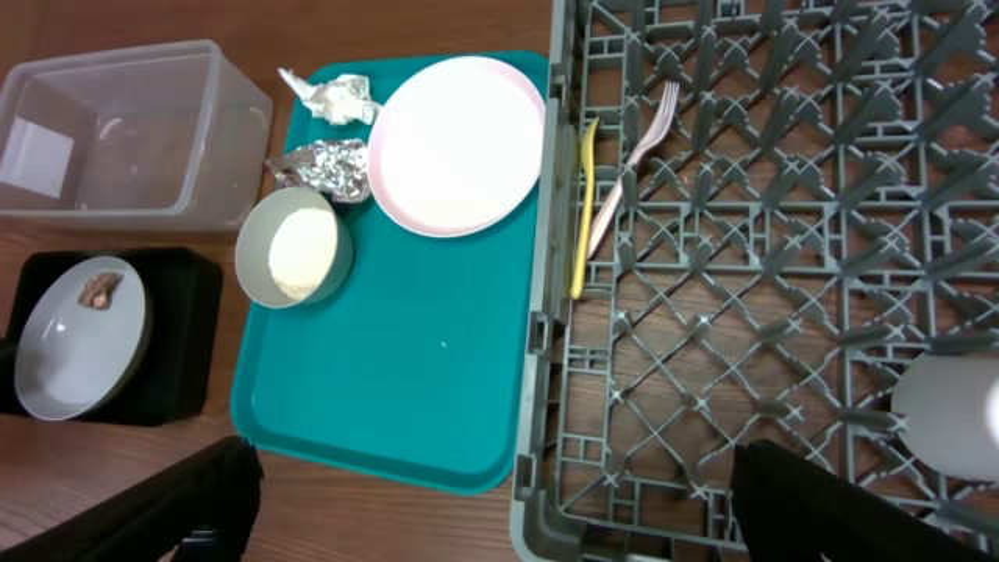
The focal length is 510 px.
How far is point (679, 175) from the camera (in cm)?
43.0
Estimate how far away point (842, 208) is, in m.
0.377
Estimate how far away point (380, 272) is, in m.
0.501
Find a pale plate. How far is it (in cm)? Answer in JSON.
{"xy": [459, 125], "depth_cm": 50.5}
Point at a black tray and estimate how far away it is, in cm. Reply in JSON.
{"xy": [161, 397], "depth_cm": 55.0}
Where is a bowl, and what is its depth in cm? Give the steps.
Location: (289, 200)
Edge pixels: (294, 188), (294, 305)
Apparent size = 305 - 188 = 117 px
Physical size ≈ 11.7 cm
Distance = focal length · physical size / apparent size = 510 · 11.7 / 117 = 51.0 cm
